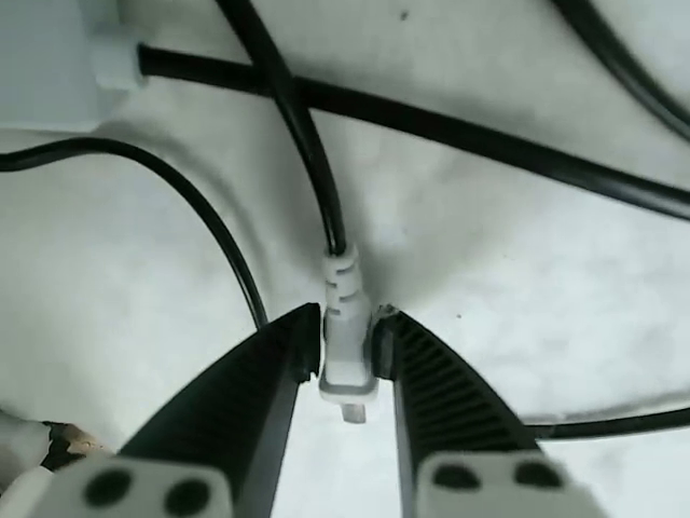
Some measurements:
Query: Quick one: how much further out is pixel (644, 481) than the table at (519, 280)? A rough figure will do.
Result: ~3 cm
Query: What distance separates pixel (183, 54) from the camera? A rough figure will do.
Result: ~9 cm
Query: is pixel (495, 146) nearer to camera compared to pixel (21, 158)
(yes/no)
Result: yes
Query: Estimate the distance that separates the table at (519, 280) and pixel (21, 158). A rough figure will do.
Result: ~12 cm
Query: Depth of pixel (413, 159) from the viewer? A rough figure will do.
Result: ~10 cm
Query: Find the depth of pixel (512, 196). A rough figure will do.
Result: ~10 cm
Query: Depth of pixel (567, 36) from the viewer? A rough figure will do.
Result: ~8 cm
